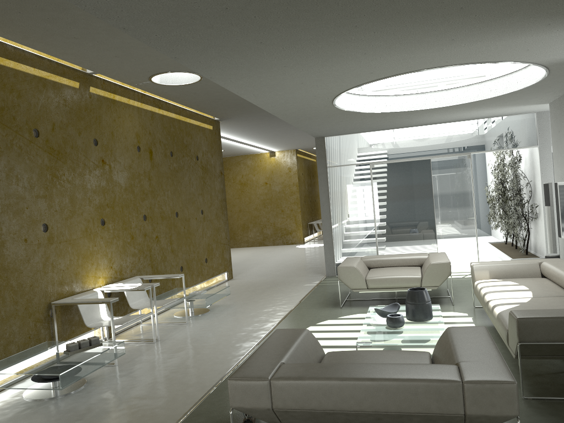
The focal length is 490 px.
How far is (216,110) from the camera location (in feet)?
29.6

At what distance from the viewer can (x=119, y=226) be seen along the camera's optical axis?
6459mm

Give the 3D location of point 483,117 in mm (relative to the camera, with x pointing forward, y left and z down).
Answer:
(8602, -3555, -1654)

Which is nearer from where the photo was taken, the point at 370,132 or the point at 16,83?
the point at 16,83

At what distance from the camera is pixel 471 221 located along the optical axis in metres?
8.75

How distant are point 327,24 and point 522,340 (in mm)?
2569

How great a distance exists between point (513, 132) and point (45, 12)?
7.49m

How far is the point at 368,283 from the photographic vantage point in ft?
21.5

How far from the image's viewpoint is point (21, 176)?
490 cm

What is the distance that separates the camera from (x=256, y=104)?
5863 mm

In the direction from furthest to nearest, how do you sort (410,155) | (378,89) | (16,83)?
(410,155), (378,89), (16,83)

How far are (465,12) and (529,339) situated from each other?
229 centimetres

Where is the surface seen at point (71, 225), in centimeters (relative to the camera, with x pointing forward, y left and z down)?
(556, 239, 16)

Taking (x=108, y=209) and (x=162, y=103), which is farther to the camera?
(x=162, y=103)

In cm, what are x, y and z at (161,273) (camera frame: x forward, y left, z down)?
(742, 183, 94)

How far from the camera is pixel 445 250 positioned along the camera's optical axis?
29.1 feet

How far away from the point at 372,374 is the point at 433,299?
14.9 ft

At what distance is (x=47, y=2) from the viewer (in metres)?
4.00

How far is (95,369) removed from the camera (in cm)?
429

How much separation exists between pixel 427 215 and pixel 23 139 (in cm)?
666

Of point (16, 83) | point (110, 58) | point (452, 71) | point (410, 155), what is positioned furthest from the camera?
point (410, 155)

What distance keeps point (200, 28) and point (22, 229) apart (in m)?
2.95

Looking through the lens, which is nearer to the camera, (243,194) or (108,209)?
(108,209)
